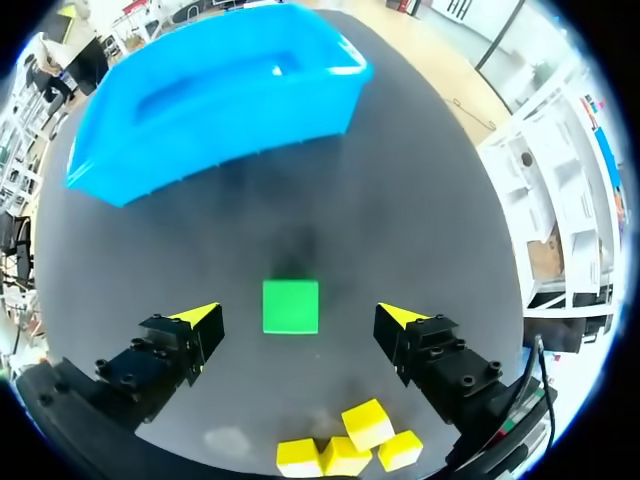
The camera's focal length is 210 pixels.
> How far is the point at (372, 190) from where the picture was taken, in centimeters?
15
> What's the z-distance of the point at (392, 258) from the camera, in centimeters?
14
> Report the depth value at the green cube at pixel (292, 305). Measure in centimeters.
11
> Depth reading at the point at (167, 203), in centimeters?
14
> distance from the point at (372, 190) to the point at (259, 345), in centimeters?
14
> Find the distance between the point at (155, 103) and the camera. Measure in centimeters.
16
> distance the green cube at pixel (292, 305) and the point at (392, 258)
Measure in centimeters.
8
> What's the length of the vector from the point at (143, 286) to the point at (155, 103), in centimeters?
20
